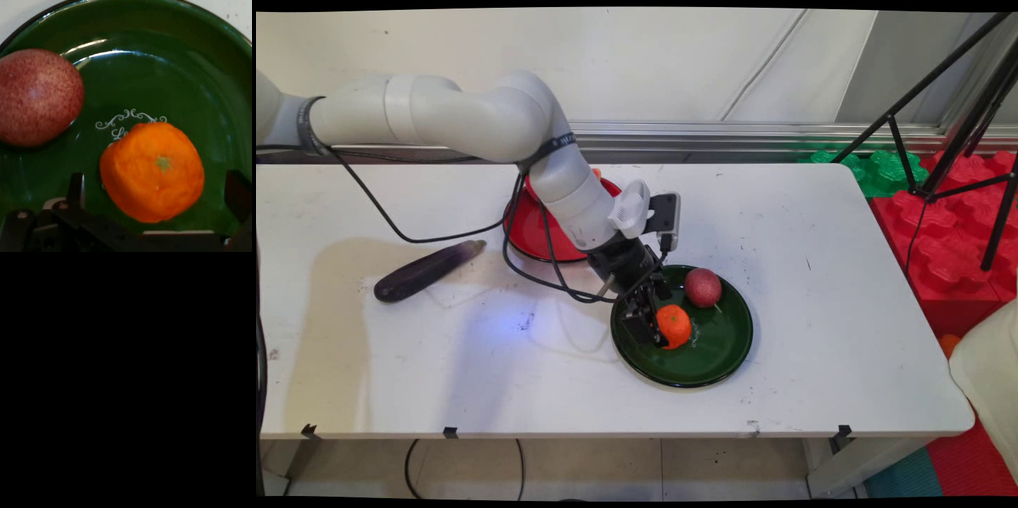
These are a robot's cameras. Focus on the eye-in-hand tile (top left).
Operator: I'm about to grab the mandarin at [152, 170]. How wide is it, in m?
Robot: 0.065 m
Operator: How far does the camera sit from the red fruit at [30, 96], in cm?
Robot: 18.1 cm
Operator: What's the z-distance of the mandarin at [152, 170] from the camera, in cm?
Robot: 18.5 cm
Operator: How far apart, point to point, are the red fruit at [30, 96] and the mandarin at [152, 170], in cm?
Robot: 8.2 cm
